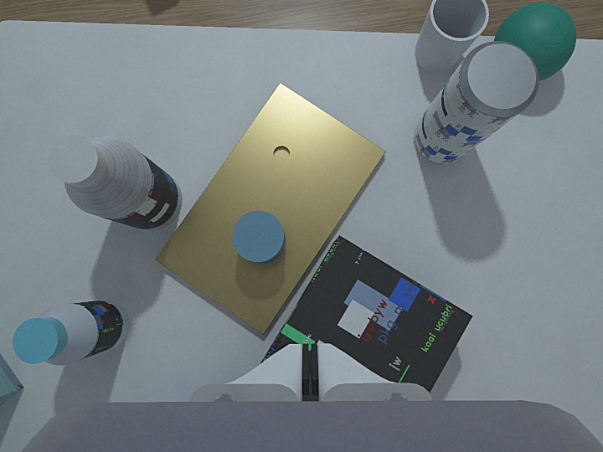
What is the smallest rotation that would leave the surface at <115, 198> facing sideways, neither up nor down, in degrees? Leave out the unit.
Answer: 28
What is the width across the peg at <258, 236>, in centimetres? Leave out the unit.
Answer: 4.2
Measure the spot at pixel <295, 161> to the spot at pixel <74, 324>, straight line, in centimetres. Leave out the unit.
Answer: 22.4
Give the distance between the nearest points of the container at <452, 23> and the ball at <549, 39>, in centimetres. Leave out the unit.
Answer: 2.1
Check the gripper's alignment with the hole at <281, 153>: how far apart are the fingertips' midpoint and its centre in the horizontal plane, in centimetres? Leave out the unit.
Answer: 13.8
